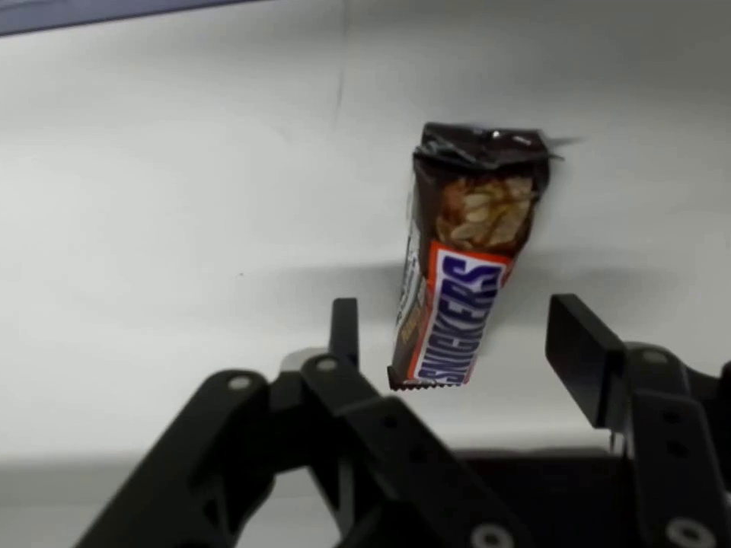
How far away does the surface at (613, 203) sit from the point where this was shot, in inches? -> about 6.7 inches
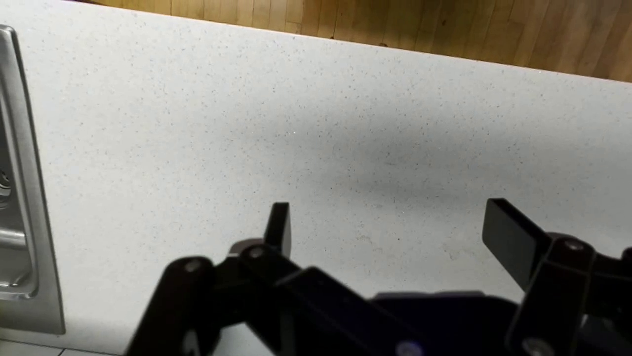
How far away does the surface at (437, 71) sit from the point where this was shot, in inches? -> about 19.5 inches
